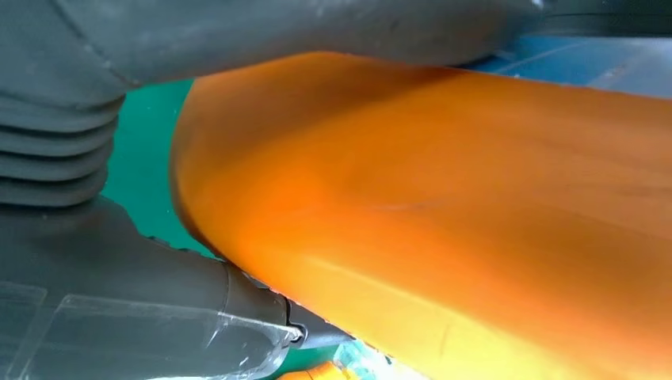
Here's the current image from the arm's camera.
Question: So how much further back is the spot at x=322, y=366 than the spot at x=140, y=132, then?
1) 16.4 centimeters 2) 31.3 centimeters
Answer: 1) 16.4 centimeters

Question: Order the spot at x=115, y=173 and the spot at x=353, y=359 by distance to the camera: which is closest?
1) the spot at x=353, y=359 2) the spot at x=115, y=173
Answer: 2) the spot at x=115, y=173

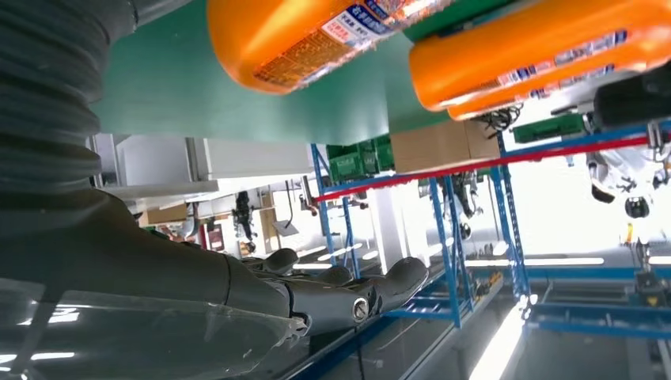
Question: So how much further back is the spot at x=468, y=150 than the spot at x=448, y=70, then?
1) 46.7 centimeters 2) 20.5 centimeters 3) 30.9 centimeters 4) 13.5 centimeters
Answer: 1) 46.7 centimeters

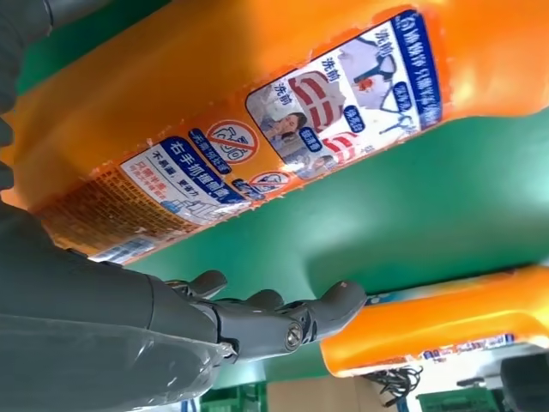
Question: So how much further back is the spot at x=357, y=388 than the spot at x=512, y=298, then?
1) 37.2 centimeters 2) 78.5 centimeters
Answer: 1) 37.2 centimeters

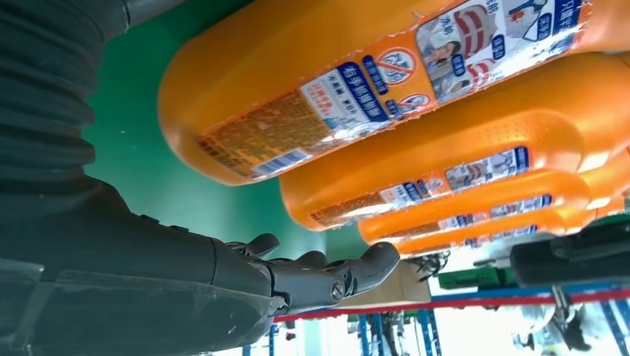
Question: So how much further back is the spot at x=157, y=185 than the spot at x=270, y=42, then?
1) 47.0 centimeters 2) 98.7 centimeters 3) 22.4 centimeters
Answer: 3) 22.4 centimeters

